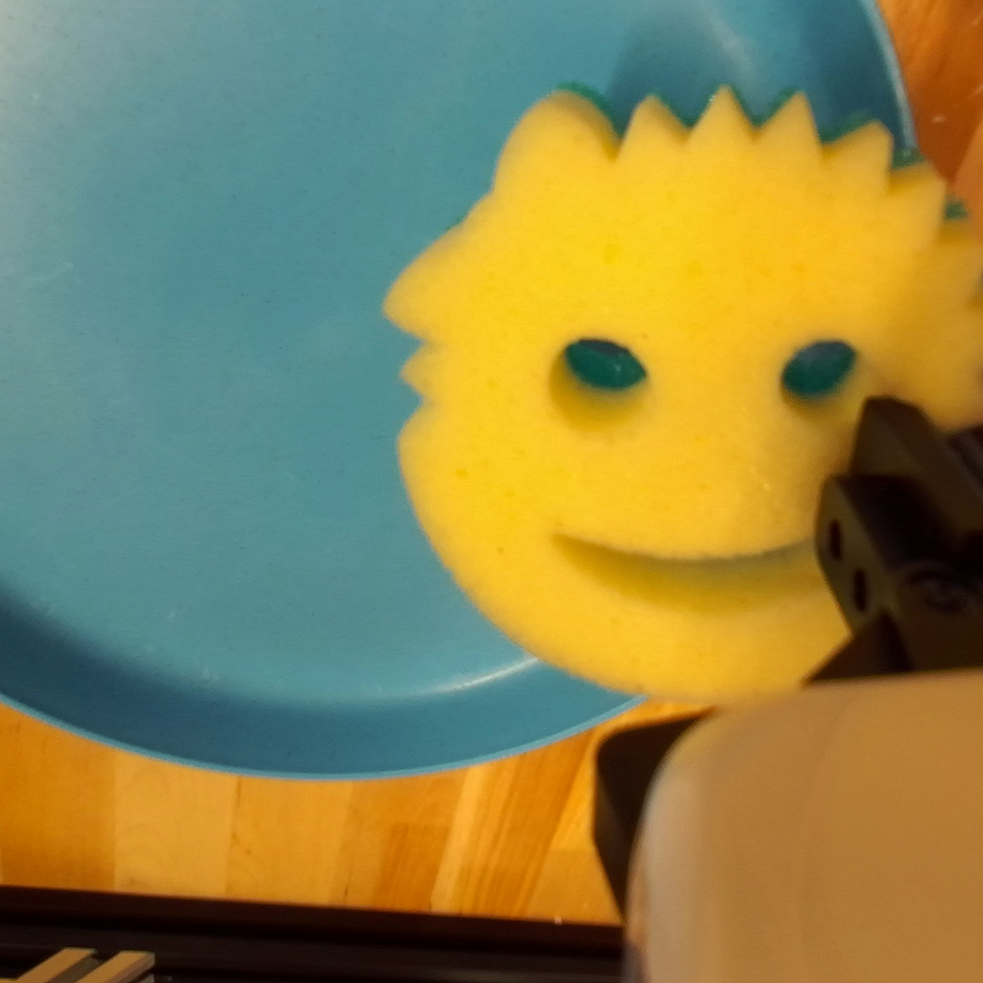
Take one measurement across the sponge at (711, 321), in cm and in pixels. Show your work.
True size ≈ 9.2 cm
Edges: (506, 632), (831, 141)
Apparent size = √((831 - 506)² + (632 - 141)²) = 589 px
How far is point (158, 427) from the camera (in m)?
0.23
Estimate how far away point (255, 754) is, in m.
0.26
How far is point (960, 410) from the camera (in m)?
0.15
